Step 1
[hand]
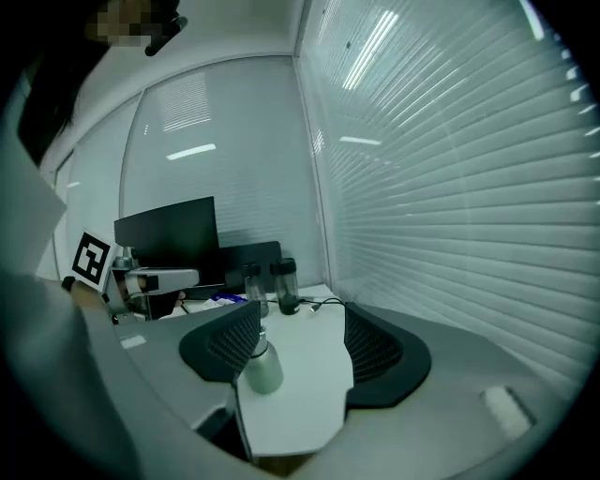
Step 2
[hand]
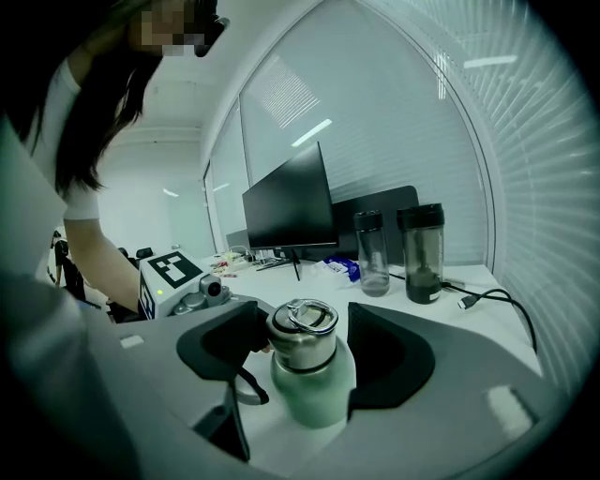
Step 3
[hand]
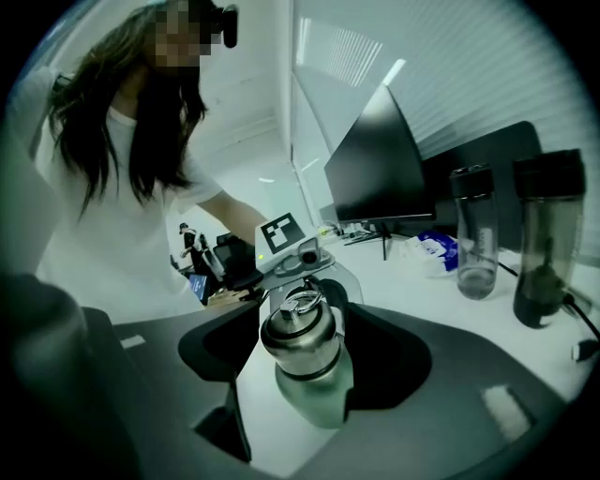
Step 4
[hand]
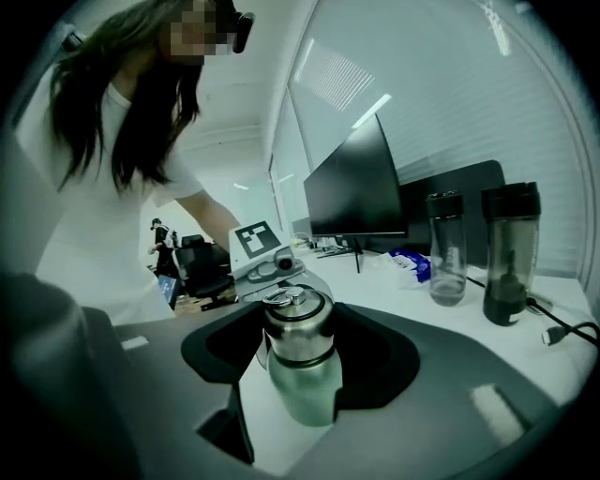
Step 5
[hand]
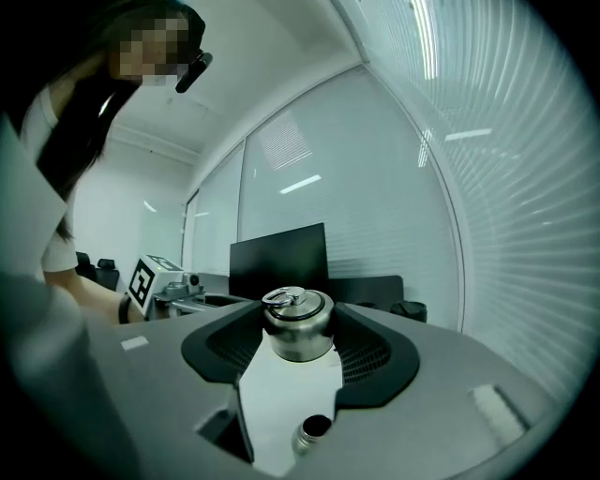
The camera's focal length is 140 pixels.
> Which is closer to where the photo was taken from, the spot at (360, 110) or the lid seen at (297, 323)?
the lid seen at (297, 323)
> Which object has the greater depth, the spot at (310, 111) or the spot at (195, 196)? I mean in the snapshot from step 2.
the spot at (195, 196)
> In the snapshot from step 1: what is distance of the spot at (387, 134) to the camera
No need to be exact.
about 229 mm
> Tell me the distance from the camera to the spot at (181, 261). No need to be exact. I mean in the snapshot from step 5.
about 2196 mm
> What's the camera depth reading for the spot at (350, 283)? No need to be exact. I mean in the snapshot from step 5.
about 502 mm
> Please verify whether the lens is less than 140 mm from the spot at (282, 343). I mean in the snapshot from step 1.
no
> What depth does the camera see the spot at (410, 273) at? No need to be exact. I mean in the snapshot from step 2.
about 237 mm
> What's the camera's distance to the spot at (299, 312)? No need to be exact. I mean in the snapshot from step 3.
about 81 mm
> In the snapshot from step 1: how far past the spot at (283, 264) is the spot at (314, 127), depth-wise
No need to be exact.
about 175 mm
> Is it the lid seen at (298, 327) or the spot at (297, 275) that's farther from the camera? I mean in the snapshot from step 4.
the spot at (297, 275)
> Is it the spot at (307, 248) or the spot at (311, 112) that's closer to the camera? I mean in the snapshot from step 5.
the spot at (307, 248)
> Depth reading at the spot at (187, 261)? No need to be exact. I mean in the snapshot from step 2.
about 155 mm
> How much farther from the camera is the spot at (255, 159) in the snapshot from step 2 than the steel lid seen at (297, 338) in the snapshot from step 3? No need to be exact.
922 mm
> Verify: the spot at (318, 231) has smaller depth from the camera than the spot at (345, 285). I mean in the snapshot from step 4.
no
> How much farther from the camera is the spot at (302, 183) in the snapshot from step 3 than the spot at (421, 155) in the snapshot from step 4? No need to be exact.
2486 mm
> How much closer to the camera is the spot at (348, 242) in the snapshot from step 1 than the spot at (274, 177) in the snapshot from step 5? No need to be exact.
403 mm
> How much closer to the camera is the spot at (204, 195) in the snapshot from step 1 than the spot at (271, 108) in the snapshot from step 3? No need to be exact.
1695 mm
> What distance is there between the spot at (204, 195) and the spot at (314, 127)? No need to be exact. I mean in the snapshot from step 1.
about 660 mm
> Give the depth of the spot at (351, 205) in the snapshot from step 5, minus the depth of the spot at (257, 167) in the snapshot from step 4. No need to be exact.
-2322 mm
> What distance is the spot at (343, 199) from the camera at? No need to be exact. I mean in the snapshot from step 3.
about 706 mm
